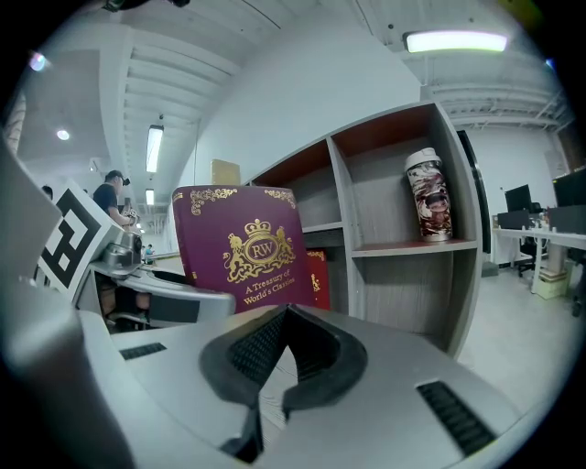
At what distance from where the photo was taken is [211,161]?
594mm

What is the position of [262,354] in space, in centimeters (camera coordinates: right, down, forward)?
(-1.8, 7.2, 6.8)

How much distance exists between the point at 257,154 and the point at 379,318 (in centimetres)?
84.5

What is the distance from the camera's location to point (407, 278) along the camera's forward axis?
29.7 centimetres

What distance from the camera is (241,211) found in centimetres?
14.6

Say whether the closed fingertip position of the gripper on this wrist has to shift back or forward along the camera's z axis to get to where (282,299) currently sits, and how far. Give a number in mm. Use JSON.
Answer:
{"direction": "forward", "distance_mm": 57}

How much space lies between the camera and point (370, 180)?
33.8cm

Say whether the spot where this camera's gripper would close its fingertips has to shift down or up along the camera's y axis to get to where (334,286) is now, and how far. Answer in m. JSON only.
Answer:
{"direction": "down", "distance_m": 0.115}

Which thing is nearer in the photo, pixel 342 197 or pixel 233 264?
pixel 233 264

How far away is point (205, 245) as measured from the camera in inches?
4.68

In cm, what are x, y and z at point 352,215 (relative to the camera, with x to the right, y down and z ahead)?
(14.4, -4.8, 30.7)

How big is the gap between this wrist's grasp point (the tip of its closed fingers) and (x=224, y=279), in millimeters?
63

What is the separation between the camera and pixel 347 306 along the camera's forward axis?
1.348ft

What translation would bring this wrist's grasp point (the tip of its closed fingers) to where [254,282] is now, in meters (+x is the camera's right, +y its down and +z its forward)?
(-0.034, -0.002, 0.037)

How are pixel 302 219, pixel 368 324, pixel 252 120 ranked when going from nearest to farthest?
pixel 368 324
pixel 302 219
pixel 252 120

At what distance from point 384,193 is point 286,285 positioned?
34.4cm

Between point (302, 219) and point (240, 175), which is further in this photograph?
point (240, 175)

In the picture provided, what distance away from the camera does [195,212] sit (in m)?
0.115

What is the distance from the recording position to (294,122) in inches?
19.02

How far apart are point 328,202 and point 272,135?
1.458 feet

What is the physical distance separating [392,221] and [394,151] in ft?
0.621

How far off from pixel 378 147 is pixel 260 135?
0.576 metres

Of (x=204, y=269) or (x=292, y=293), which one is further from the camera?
(x=292, y=293)

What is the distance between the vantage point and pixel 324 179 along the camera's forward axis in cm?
42.1

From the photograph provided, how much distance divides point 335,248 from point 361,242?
0.323ft

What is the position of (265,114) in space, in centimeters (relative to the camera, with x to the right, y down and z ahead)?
(-14.0, -64.1, 58.7)

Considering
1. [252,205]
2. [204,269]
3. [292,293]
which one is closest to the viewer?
[204,269]
